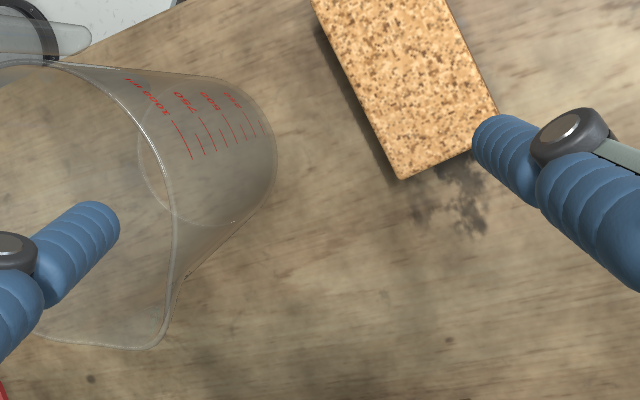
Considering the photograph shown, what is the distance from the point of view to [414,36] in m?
0.281

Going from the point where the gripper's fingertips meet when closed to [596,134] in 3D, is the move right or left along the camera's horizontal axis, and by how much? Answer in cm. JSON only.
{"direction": "right", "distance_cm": 5.4}

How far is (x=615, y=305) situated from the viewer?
1.032 feet

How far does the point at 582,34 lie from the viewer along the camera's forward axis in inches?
11.30

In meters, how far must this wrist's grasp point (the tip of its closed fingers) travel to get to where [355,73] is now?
0.161

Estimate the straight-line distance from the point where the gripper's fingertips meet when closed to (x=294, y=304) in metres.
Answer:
0.209

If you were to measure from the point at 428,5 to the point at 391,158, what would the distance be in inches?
3.16

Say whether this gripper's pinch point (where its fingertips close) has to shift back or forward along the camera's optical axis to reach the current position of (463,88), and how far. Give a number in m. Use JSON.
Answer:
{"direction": "forward", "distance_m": 0.116}

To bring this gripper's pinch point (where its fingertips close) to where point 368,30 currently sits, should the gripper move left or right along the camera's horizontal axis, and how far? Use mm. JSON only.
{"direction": "right", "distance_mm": 26}

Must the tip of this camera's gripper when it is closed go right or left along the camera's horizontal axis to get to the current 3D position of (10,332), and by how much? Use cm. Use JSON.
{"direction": "left", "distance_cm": 5.9}

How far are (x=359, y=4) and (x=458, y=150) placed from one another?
0.302 feet

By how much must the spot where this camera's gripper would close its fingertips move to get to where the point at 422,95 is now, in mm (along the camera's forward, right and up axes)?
(122, 55, 82)

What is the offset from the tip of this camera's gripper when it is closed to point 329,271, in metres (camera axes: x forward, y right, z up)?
(0.192, 0.007, -0.019)

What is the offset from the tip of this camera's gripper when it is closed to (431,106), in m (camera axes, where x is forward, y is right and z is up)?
(0.123, 0.059, 0.077)

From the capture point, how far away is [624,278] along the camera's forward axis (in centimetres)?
8.0

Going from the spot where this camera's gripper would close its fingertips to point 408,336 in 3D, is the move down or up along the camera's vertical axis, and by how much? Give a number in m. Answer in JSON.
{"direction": "down", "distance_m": 0.060}

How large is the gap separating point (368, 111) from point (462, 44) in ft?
0.192

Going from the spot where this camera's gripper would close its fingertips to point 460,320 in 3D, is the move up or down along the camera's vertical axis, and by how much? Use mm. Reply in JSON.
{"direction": "down", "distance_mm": 47}

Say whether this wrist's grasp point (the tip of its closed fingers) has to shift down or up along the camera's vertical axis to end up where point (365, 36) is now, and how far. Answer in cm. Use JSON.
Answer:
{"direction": "up", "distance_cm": 11.3}

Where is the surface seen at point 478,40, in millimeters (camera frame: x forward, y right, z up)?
(301, 87, 87)
